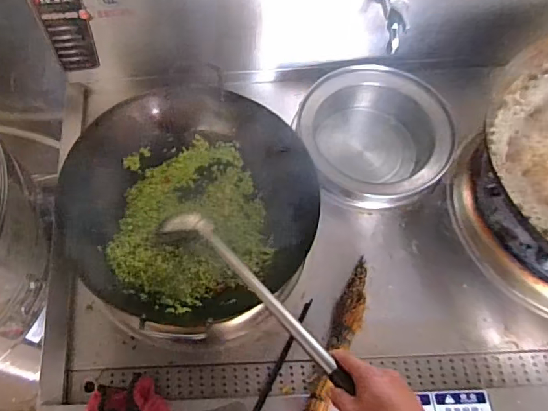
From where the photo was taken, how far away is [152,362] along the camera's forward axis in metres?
0.808

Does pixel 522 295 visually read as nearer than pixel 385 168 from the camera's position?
Yes

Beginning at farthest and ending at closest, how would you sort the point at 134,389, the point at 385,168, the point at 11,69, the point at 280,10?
1. the point at 280,10
2. the point at 11,69
3. the point at 385,168
4. the point at 134,389

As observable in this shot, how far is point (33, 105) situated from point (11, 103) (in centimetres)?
6.4

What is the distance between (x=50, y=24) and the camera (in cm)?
84.1

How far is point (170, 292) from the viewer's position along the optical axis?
768mm

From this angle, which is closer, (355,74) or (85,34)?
(85,34)

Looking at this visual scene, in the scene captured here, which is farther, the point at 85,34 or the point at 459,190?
the point at 459,190

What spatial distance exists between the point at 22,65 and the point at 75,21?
43.1cm

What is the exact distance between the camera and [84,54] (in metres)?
0.906

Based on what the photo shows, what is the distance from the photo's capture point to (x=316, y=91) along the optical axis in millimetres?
998

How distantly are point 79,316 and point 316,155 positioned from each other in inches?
22.01

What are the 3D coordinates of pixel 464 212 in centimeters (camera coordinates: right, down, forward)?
(35.4, 1.6, 97.1)

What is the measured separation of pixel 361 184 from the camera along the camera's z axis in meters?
0.958

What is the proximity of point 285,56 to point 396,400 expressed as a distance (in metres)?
1.074

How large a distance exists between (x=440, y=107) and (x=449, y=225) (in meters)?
0.230

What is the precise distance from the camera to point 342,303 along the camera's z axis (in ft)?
2.814

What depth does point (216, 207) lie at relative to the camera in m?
0.877

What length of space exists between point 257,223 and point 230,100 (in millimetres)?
231

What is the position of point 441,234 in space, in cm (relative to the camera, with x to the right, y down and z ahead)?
(32.3, 5.9, 99.7)

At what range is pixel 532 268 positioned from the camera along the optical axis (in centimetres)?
90.4

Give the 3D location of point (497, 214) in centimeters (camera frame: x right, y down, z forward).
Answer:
(39.2, 1.8, 92.3)

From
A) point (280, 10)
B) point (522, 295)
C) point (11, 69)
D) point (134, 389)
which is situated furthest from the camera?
point (280, 10)
